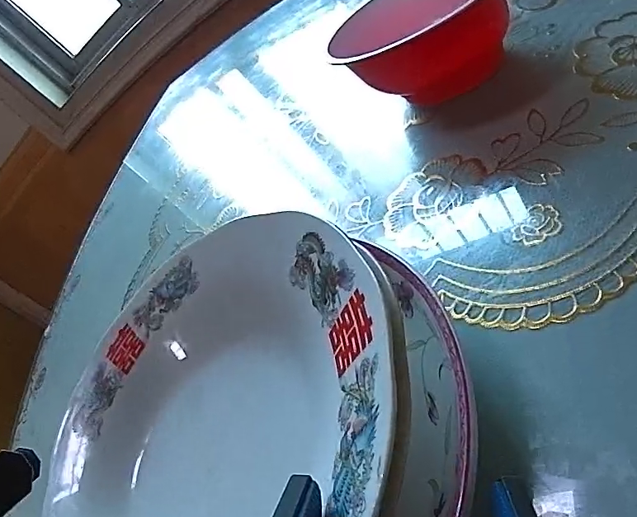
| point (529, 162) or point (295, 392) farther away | Point (529, 162) |
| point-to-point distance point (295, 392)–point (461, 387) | 7 cm |
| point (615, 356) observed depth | 13 cm |
